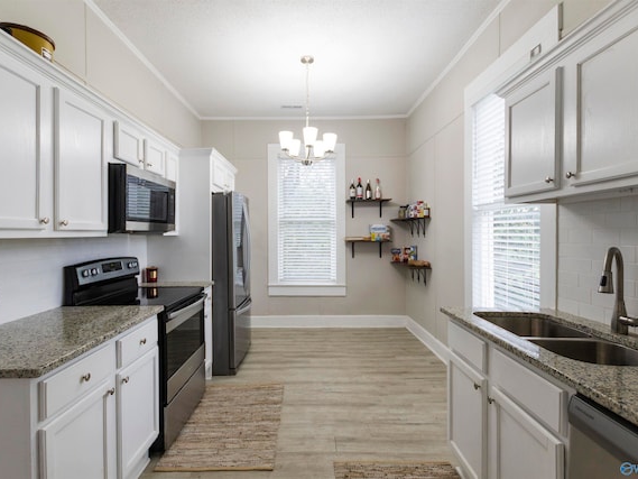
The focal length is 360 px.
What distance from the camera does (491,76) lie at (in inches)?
112

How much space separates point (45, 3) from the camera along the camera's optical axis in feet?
6.85

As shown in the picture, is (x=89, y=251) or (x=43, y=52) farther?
(x=89, y=251)

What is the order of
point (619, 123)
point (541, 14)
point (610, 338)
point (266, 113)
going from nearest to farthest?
point (619, 123) → point (610, 338) → point (541, 14) → point (266, 113)

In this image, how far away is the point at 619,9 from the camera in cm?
131

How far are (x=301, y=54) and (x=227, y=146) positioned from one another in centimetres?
220

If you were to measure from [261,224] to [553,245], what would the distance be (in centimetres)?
373

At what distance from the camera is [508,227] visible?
274 cm

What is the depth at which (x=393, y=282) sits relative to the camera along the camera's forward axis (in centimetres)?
522

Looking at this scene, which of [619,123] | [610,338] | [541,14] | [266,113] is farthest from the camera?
[266,113]

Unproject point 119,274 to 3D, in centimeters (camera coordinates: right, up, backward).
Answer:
(-153, -27, -267)

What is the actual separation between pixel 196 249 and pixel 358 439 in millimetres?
2154

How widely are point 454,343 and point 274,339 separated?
298cm

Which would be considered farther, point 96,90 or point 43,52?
point 96,90

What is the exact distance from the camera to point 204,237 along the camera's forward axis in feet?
11.2

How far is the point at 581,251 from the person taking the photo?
1.99 meters

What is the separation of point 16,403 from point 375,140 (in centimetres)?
485

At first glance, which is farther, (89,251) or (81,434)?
(89,251)

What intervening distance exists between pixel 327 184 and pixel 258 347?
2.45 metres

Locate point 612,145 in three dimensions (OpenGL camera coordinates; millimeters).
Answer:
(1094, 352, -1368)

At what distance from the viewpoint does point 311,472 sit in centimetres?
206

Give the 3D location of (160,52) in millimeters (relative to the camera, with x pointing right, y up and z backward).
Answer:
(-1466, 1734, -3253)

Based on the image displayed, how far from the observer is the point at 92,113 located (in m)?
2.01
